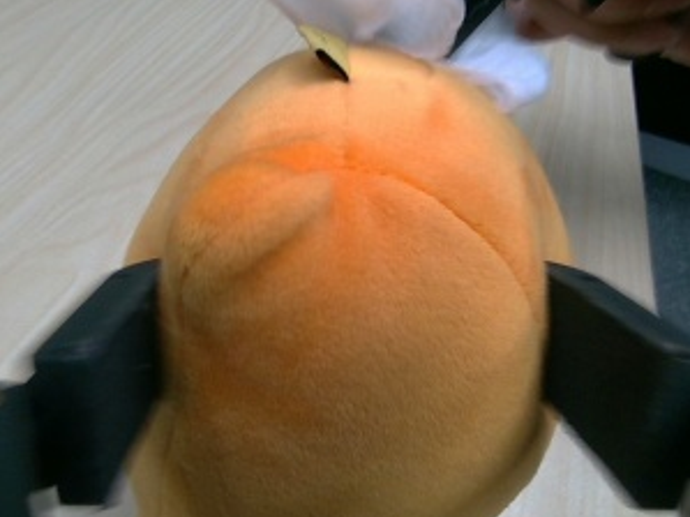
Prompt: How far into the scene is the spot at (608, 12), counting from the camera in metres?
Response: 0.186 m

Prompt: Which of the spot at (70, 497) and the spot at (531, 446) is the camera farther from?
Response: the spot at (531, 446)

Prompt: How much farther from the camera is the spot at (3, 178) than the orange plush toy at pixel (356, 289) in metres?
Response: 0.157 m

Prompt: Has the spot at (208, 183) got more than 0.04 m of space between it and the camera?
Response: yes

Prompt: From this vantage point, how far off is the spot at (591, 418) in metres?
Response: 0.083 m

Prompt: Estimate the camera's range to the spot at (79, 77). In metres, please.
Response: 0.292 m

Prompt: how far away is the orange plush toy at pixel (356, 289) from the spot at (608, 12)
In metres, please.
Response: 0.172 m

